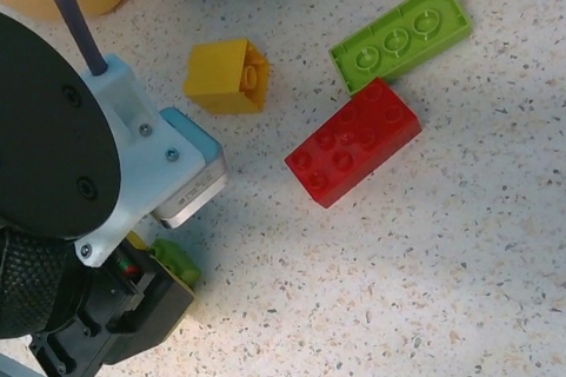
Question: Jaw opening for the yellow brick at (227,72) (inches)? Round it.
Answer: Looks like 2 inches.

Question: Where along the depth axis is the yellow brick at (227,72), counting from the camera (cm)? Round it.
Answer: 26 centimeters or so.

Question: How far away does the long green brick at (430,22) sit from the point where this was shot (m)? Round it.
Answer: That's 0.23 meters.

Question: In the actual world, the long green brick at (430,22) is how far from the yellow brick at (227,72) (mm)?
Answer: I'd say 108 millimeters.

